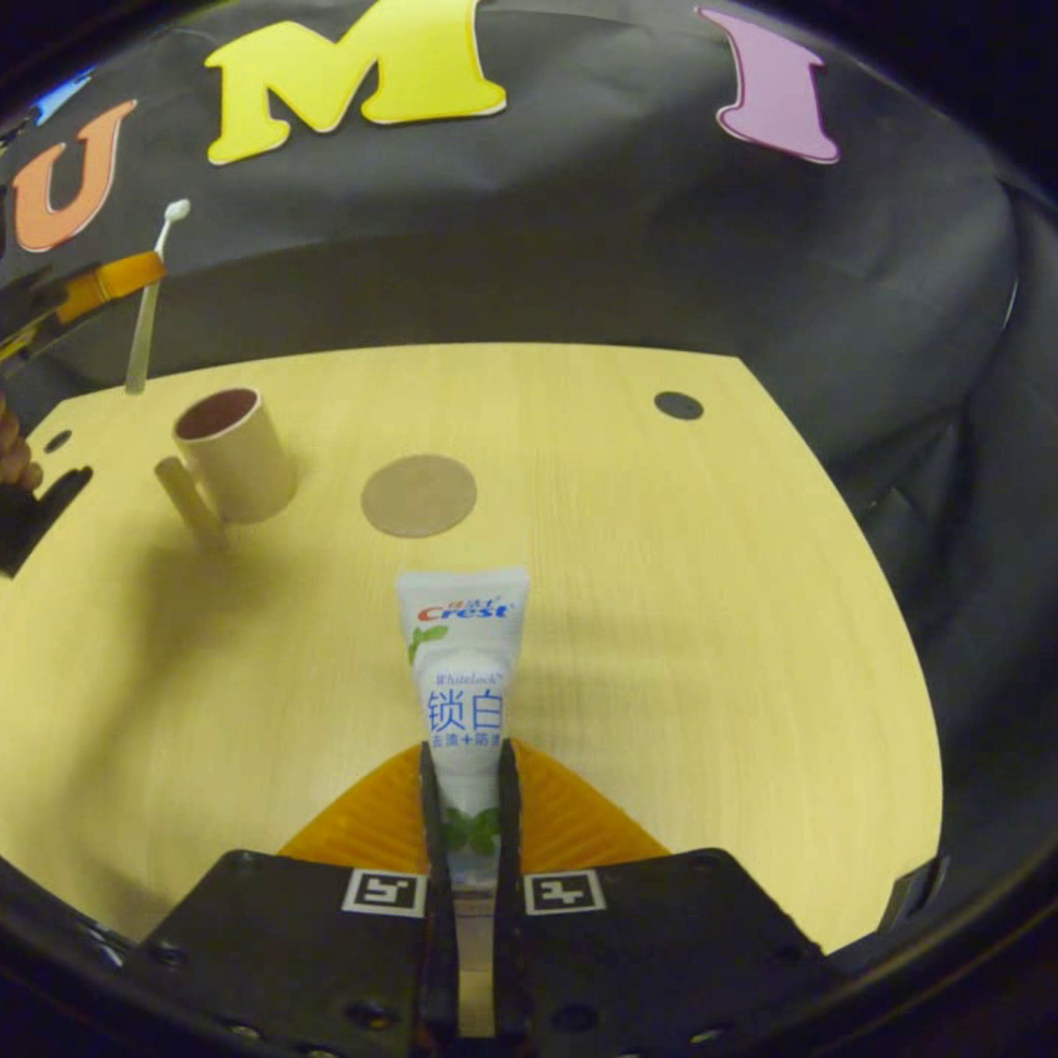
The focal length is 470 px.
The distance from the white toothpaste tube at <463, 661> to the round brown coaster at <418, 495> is 9.8 inches.
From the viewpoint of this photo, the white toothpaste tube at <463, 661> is 5.8 inches away.
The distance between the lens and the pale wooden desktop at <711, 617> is 11.5 inches.
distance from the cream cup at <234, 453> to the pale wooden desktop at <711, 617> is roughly 14.4 inches
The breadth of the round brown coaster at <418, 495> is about 3.7 inches.
